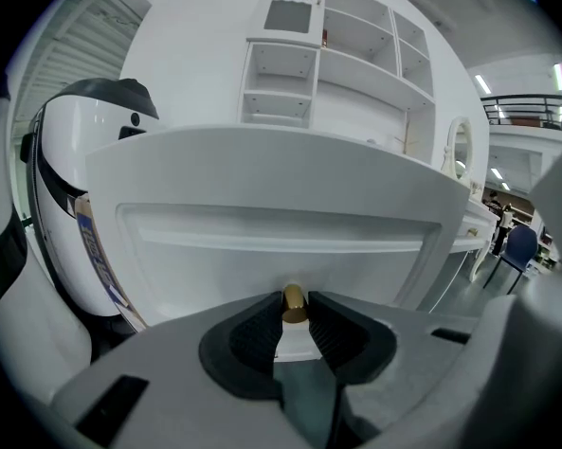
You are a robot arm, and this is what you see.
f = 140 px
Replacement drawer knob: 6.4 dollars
[request] Range to the point at 364,167? Reply in plain English.
[reply] From the viewpoint of this photo, the point at 364,167 is 97 millimetres away.
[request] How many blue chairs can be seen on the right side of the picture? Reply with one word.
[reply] One
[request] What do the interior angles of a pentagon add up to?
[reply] The interior angles of a pentagon add up to 540 degrees.
[request] Now find how far the little brass knob at 294,301 is from the point at 304,237. Reply in plain English.
[reply] The point at 304,237 and the little brass knob at 294,301 sit about 53 millimetres from each other.
[request] How far are the point at 324,235 and the point at 185,270 from each other? Reply in plain English.
[reply] Taking depth into account, the point at 324,235 and the point at 185,270 are 133 millimetres apart.
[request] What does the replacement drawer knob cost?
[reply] The replacement drawer knob costs 6.4 dollars.
[request] What distance is the point at 324,235 from the camera at? Reply in plain English.
[reply] Relative to the camera, the point at 324,235 sits at a depth of 114 millimetres.
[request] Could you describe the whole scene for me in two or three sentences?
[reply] A wide-angle camera looks past a gripper's black fingers at a white piece of furniture with a brass-coloured knob. White shelves and an oval mirror are above and beside it, and a white machine-like object with black parts stands on the left. On the right, the room opens out to a dark blue chair, an upper level with a railing and bright ceiling lights.
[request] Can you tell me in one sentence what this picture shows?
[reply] A gripper with black fingers is at a brass-coloured knob on the front of a white drawer, with white shelving above it.
